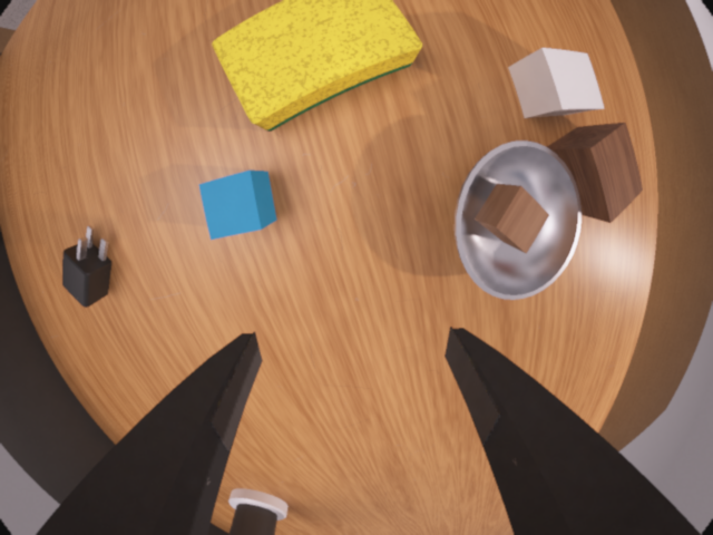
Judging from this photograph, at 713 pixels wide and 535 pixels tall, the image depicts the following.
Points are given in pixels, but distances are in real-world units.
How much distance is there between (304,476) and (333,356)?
20.0 cm

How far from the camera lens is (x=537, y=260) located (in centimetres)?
16.0

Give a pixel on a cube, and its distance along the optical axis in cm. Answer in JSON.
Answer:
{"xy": [601, 168], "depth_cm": 10.3}

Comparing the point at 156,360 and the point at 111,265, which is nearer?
the point at 111,265

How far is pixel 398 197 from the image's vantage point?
157 millimetres

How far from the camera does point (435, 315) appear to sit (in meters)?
0.183

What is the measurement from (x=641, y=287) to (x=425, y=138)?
0.995 ft

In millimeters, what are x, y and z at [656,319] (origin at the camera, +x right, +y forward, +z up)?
(2451, 1192, -423)

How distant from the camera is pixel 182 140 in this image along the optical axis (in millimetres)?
140

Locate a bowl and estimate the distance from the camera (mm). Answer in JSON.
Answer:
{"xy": [552, 242], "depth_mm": 155}

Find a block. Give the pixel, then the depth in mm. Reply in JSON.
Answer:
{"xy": [237, 203], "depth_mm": 126}

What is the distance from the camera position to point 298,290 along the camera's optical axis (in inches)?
6.88

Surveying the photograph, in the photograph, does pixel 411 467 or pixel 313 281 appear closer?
pixel 313 281

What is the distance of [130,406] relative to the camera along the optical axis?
22.2 centimetres

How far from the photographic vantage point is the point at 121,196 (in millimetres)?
148

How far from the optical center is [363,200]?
0.157m

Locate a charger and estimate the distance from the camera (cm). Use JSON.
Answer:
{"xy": [87, 270], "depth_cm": 13.5}

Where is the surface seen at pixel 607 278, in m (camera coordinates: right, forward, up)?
(0.239, 0.180, -0.010)

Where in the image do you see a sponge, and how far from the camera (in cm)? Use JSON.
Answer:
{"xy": [312, 54], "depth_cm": 10.3}

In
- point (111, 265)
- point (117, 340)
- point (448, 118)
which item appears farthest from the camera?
point (117, 340)

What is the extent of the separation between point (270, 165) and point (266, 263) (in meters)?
0.062

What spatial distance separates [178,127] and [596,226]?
327mm
